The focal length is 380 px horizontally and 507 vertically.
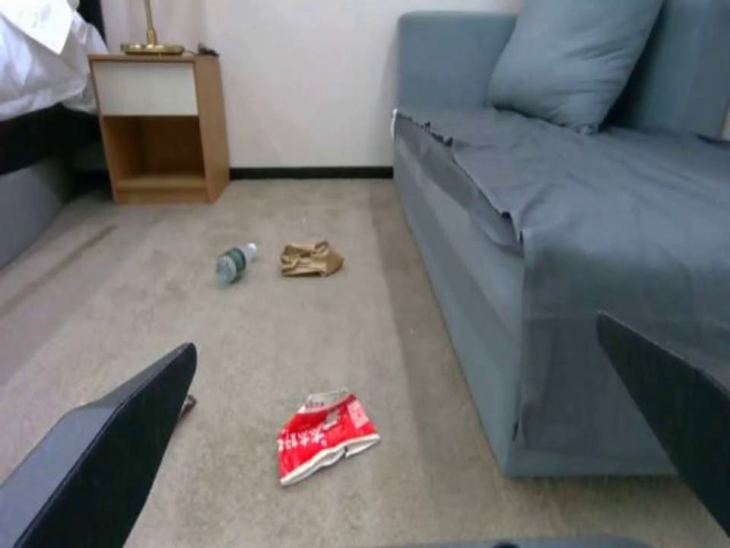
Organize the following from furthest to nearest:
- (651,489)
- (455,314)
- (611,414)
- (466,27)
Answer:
(466,27) → (455,314) → (651,489) → (611,414)

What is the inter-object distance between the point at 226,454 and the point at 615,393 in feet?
1.79

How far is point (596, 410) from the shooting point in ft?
1.44

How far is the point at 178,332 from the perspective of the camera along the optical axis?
855 millimetres

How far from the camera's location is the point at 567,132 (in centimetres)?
100.8

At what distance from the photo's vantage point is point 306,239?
1299 millimetres

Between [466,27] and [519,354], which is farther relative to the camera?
[466,27]

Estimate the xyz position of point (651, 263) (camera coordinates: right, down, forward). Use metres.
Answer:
(0.313, -0.005, 0.405)

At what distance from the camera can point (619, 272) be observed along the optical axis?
1.320 ft

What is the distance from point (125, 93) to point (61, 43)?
0.28 m

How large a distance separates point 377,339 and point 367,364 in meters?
0.08

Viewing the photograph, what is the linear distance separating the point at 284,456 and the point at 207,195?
1.22 metres

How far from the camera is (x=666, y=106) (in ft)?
3.31

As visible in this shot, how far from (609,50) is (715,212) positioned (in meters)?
0.70

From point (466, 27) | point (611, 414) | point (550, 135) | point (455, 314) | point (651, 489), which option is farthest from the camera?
point (466, 27)

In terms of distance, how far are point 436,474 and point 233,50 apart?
5.430 ft

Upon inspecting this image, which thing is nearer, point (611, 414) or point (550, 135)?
point (611, 414)

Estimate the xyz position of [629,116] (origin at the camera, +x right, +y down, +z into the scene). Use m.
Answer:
(0.794, -0.342, 1.115)

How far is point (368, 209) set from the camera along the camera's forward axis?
5.035ft

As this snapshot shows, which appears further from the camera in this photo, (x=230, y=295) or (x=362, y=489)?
(x=230, y=295)

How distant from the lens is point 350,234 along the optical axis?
1.33 metres

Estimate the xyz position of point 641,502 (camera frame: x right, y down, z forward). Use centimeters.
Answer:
(39.7, 25.0, 53.2)

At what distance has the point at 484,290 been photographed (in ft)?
1.88
